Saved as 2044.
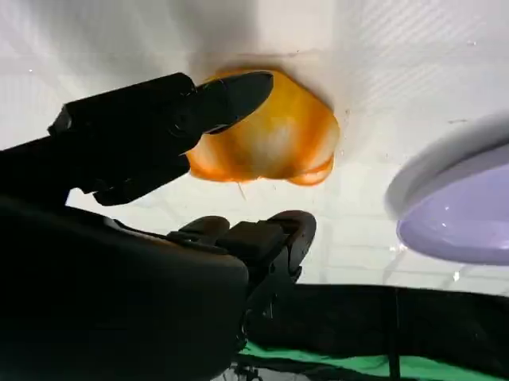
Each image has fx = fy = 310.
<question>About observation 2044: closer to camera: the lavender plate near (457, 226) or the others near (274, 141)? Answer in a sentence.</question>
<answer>The closer one is the others.</answer>
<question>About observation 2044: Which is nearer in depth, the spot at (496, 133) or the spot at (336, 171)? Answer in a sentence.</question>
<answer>The spot at (496, 133) is nearer the lens.</answer>
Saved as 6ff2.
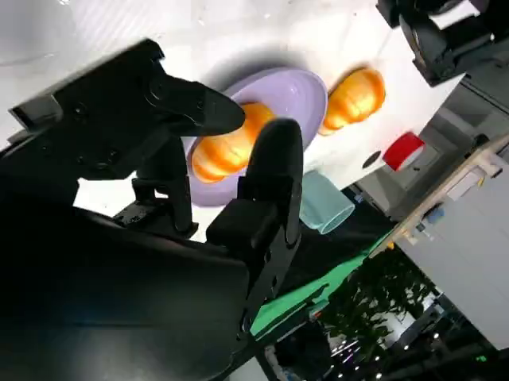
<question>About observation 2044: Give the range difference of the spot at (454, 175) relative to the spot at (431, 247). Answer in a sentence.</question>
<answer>I'd say -0.108 m.</answer>
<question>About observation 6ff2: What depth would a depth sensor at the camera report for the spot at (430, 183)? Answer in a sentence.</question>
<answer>The depth is 2.009 m.</answer>
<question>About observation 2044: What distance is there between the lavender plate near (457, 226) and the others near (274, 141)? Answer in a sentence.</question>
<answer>The distance is about 0.221 m.</answer>
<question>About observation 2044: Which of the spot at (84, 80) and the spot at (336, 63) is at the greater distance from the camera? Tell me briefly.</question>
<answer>Looks like the spot at (84, 80).</answer>
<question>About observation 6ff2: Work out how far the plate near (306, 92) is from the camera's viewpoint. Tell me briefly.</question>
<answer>Roughly 0.342 m from the viewpoint.</answer>
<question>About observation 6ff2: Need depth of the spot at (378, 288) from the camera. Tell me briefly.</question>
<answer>Looks like 3.838 m.</answer>
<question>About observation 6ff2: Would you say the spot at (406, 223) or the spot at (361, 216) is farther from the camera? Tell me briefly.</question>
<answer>The spot at (406, 223).</answer>
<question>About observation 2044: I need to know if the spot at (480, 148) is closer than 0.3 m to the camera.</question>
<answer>yes</answer>
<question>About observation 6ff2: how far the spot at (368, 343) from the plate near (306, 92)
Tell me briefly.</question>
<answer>4.626 m or so.</answer>
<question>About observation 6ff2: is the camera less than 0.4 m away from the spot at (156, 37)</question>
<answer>yes</answer>
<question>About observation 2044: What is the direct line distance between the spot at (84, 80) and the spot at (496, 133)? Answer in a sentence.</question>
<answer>The distance is about 0.254 m.</answer>
